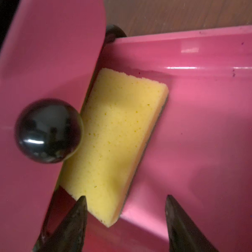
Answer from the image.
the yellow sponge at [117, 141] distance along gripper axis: 4 centimetres
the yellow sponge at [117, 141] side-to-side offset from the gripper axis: left: 1 centimetre
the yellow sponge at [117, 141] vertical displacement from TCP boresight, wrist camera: up: 2 centimetres
